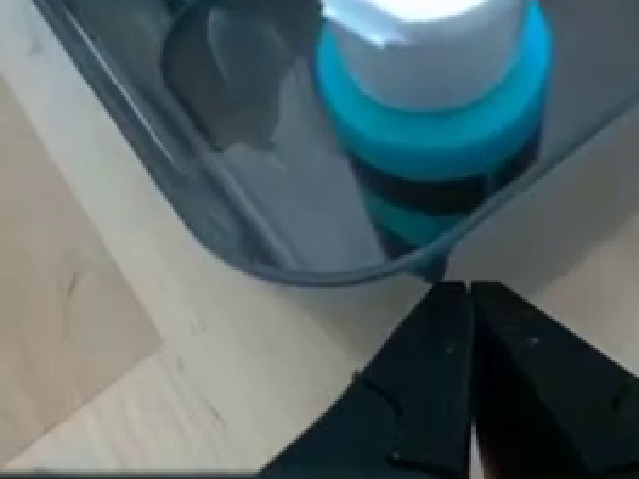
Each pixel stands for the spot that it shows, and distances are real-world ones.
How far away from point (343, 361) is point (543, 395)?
0.356ft

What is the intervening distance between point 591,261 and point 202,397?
0.092m

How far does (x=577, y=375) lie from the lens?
0.075 meters

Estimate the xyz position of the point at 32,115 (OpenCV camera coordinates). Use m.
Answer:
(-0.078, -0.034, 0.221)

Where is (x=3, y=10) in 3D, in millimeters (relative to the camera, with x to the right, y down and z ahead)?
(-94, -69, 239)

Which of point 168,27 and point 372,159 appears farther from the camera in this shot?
point 168,27

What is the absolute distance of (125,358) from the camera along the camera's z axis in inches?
7.42

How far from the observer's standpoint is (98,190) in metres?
0.208

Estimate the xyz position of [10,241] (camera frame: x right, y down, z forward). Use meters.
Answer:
(-0.078, 0.000, 0.207)

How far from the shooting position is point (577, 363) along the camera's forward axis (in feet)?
0.255

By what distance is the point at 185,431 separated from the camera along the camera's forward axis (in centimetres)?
17.9

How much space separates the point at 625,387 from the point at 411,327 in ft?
0.082

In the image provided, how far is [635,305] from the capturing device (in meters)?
0.168

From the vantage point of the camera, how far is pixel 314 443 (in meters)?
0.065

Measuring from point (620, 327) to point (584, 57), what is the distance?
0.069 meters

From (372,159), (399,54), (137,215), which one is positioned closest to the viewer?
(399,54)

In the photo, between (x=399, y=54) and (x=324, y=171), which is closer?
(x=399, y=54)

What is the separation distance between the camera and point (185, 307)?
19.0 centimetres

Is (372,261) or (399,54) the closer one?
(399,54)

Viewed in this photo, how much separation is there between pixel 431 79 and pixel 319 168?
10.3cm

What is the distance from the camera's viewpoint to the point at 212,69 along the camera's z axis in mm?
213

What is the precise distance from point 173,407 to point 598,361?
0.402ft

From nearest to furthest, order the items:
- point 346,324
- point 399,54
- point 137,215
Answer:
point 399,54
point 346,324
point 137,215
